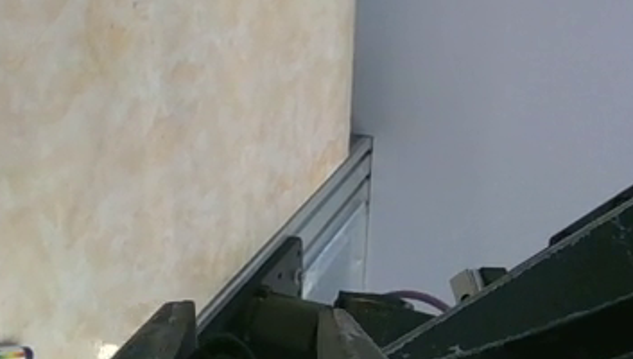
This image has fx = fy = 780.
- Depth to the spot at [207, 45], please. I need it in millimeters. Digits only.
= 483
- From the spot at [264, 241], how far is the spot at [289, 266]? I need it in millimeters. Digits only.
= 48
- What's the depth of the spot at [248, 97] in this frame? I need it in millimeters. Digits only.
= 549
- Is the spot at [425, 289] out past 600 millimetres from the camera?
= Yes
